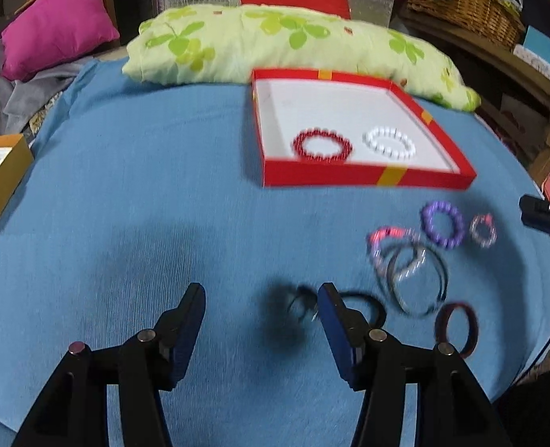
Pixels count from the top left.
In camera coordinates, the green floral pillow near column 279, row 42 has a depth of 33.2 centimeters.
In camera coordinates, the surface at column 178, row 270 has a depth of 16.7 centimeters.
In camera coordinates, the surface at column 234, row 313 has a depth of 15.2 centimeters.
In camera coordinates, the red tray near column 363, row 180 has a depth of 22.1 centimeters.
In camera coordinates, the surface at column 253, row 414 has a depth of 11.6 centimeters.
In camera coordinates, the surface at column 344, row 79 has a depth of 37.6 centimeters.
